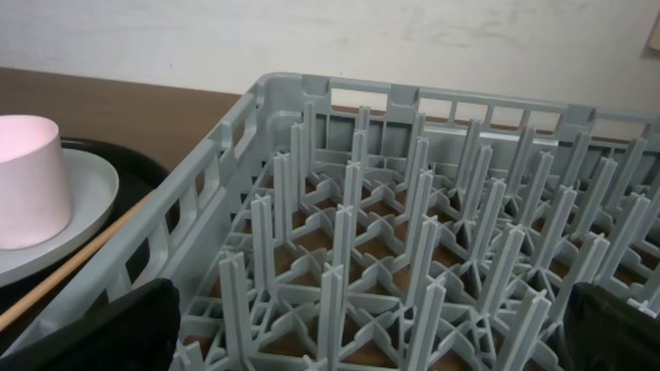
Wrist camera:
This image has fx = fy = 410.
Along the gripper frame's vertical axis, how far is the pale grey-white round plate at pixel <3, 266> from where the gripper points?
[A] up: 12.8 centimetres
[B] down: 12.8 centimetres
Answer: B
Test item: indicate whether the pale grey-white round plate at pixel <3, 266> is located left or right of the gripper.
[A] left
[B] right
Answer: A
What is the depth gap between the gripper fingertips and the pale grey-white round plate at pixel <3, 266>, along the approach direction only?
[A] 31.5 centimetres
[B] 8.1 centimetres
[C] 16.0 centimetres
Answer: C
